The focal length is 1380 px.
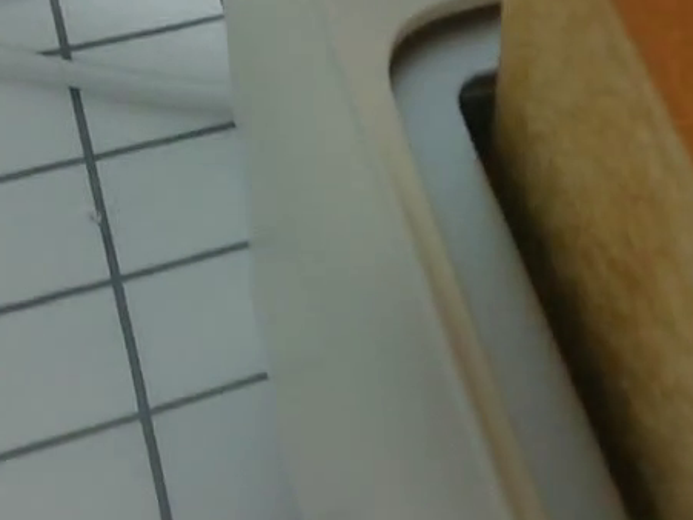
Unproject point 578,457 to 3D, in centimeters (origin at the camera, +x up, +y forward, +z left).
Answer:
(-2.4, 16.5, -2.8)

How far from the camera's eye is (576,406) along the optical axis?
170 millimetres

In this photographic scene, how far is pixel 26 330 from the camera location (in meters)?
0.370

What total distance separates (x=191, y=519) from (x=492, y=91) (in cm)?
17.5

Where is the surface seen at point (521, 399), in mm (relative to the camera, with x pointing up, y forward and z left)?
(-17, 169, -21)

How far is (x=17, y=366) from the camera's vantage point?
365 millimetres

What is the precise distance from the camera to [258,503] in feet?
1.134

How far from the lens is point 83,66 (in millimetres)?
414

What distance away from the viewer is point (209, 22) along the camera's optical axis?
43.0 cm

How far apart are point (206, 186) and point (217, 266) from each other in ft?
0.090

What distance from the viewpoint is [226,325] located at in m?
0.373

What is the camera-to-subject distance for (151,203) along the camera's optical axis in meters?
0.392

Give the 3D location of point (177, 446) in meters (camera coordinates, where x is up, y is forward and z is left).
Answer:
(-0.046, 0.351, 0.042)

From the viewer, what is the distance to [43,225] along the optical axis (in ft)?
1.273

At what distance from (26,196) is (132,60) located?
0.055 meters
